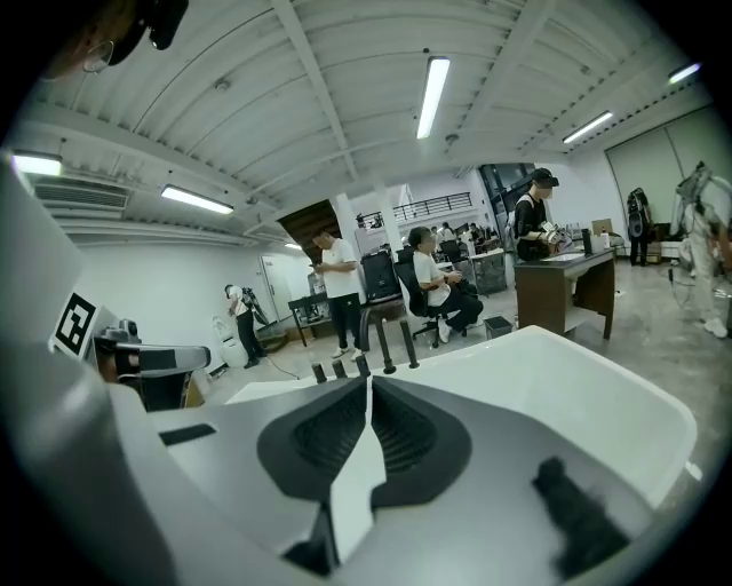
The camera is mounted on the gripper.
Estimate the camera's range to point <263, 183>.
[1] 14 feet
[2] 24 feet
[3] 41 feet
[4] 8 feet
4
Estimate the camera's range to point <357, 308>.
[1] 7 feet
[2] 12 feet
1
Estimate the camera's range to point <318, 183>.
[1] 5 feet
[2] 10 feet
2
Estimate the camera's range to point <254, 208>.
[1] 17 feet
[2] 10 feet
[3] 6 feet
2
